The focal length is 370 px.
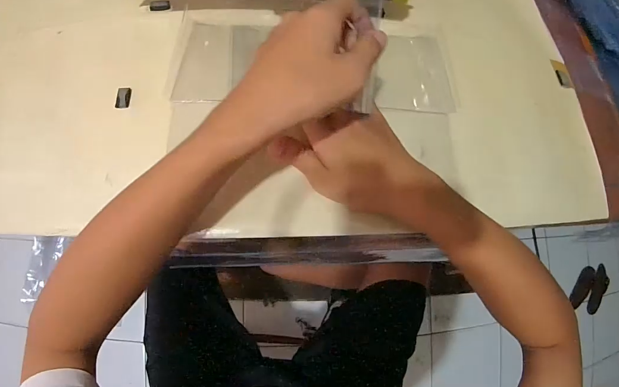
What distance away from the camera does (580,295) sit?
4.338 ft

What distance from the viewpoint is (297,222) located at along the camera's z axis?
0.321 m

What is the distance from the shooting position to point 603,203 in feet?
1.302

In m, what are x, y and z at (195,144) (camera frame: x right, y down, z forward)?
(-0.071, -0.031, 0.221)

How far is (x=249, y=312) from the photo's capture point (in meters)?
1.093

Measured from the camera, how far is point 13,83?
0.315 m

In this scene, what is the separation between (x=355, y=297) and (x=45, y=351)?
0.511 m

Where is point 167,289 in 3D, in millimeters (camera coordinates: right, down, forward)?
(-239, 163, 578)

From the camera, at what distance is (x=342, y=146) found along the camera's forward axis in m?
0.308

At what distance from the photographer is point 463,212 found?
30.4cm

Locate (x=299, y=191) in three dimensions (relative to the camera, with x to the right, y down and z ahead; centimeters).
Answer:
(-0.9, -0.2, 33.5)

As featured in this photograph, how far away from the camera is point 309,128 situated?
0.319 meters

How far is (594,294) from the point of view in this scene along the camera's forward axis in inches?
53.11
